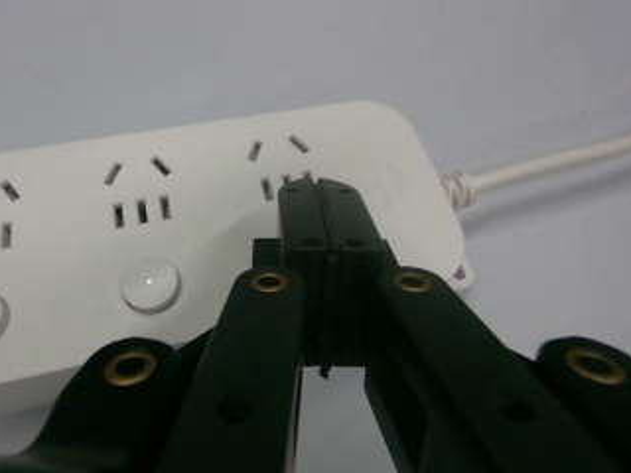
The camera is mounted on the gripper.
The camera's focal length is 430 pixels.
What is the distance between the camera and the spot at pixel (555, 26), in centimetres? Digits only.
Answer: 23.1
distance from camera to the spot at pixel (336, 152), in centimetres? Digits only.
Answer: 13.4
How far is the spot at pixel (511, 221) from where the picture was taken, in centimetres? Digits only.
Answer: 16.9
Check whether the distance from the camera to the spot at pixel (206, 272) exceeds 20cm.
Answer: nope
